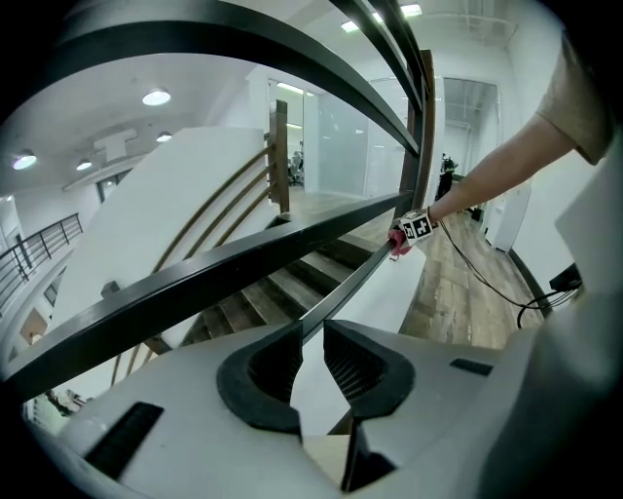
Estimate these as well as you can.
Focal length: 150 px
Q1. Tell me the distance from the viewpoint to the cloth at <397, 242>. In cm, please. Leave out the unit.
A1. 51.5

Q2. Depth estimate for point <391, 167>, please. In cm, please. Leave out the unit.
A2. 228.9

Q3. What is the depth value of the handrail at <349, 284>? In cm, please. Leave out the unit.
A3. 34.1

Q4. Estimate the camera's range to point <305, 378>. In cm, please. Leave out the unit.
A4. 28.5

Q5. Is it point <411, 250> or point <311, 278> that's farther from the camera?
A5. point <311, 278>

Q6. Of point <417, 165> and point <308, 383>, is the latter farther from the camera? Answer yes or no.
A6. no

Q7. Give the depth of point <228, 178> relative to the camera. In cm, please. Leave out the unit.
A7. 126.4

